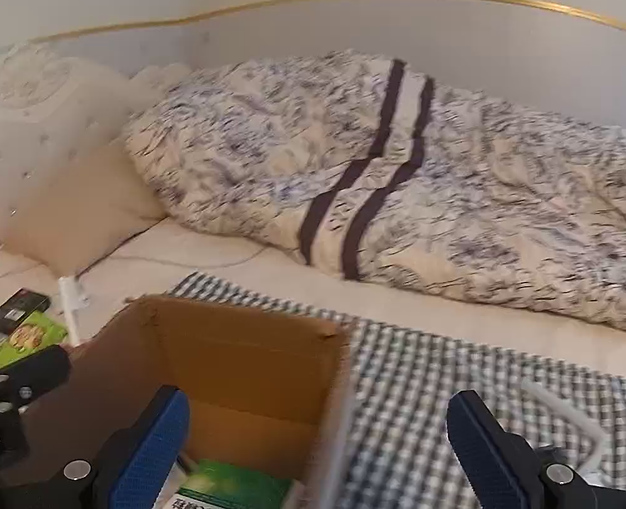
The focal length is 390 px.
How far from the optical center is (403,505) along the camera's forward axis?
29.4 cm

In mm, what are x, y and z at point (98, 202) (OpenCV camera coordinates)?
(-506, -132, 818)

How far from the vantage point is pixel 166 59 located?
1.463m

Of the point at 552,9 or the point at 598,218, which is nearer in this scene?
the point at 598,218

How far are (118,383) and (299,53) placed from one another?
4.448ft

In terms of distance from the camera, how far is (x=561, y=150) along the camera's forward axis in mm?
728

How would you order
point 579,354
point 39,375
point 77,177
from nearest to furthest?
point 39,375 → point 579,354 → point 77,177

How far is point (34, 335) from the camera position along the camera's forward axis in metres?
0.488

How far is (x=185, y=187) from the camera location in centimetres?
84.7

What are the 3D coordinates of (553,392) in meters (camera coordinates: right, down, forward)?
(0.295, 0.163, 0.387)

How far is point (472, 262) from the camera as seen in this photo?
57.0 cm

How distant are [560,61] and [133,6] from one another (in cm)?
159.5

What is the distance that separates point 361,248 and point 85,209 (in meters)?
0.637

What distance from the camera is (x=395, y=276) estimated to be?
0.619m

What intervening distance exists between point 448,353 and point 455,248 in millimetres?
197

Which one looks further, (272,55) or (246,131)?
(272,55)

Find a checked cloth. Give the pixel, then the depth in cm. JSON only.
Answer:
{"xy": [417, 436], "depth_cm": 36.9}

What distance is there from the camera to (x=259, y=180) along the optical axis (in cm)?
80.6
